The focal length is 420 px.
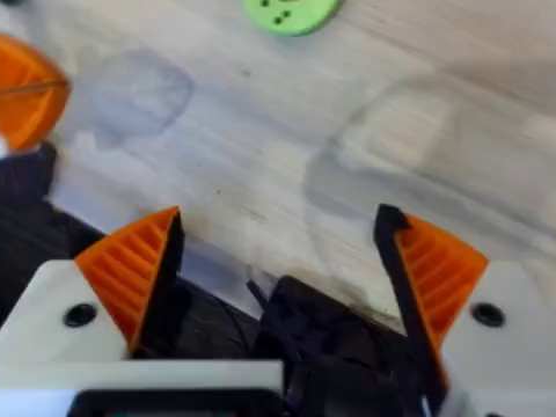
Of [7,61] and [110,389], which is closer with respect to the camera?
[110,389]

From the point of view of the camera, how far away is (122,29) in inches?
16.70

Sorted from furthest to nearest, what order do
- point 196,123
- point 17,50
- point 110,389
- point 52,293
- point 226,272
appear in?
point 226,272
point 196,123
point 17,50
point 52,293
point 110,389

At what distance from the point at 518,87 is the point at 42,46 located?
0.47 meters

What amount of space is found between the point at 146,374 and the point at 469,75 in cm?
33.9

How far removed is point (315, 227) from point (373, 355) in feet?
0.46

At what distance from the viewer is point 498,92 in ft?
1.15

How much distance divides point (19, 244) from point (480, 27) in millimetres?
1634

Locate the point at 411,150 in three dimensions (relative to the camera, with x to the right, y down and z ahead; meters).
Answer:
(0.120, -0.053, 0.382)

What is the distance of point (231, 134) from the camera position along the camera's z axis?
1.392ft

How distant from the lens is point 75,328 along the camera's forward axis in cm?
15.3

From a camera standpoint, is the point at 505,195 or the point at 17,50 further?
the point at 505,195

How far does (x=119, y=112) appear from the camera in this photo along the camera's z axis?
451 mm

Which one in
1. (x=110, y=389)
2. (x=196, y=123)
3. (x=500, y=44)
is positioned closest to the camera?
(x=110, y=389)

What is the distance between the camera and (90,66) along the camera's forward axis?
1.461 ft

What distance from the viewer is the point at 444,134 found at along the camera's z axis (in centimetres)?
37.1

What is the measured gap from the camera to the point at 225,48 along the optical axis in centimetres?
40.1

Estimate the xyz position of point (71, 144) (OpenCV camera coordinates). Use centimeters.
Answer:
(-23.6, -7.4, 48.0)

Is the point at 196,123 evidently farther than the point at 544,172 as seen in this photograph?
Yes

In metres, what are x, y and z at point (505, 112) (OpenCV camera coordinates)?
(0.189, -0.080, 0.353)

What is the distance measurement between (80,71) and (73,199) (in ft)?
0.49

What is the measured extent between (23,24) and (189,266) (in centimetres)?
32.0

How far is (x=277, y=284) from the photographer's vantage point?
0.45 metres
